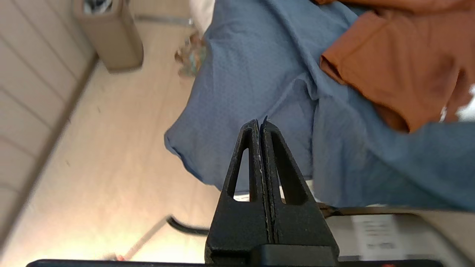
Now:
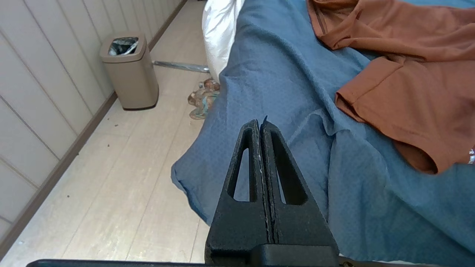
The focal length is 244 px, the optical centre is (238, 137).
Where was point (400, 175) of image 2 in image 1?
[378, 134]
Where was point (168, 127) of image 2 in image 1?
[157, 87]
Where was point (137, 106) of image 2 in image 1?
[122, 67]
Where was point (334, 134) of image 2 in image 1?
[317, 99]
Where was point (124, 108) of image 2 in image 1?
[108, 70]
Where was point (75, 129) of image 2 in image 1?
[61, 95]
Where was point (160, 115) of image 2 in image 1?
[147, 75]
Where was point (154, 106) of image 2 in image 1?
[140, 65]
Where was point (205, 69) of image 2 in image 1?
[190, 24]
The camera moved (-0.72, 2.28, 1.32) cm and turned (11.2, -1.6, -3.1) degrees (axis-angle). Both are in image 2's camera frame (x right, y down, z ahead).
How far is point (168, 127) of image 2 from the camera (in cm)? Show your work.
Same point in image 1: (157, 87)
Lens distortion: small
Corrected for the turn = (157, 87) rotated by (-11.2, 1.6, 3.1) degrees = (168, 132)
Disparity in y = 132 - 127 = 5 px, too small to triangulate
Depth by eye ≈ 109.2 cm
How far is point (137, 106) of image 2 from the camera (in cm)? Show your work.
Same point in image 1: (122, 67)
Lens distortion: small
Corrected for the turn = (122, 67) rotated by (-11.2, 1.6, 3.1) degrees = (137, 111)
Disparity in y = 111 - 106 = 5 px, too small to triangulate
Depth by eye ≈ 114.1 cm
